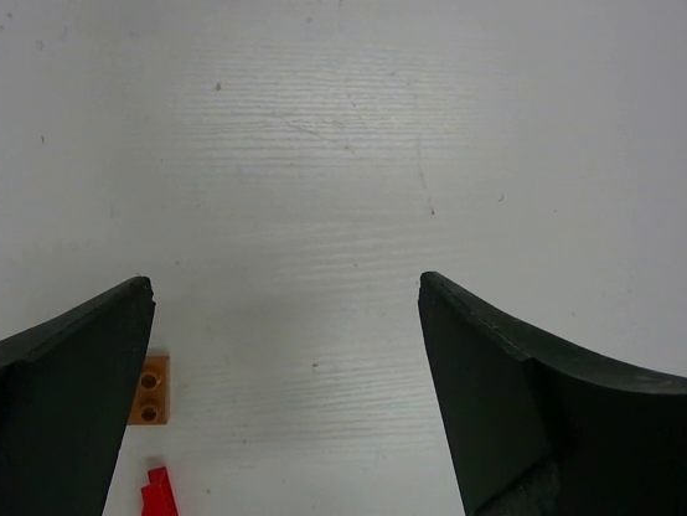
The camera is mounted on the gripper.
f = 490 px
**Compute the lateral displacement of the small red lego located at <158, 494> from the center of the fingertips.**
Left: 2.6in

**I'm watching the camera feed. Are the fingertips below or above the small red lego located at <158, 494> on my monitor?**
Above

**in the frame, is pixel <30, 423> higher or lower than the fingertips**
Lower

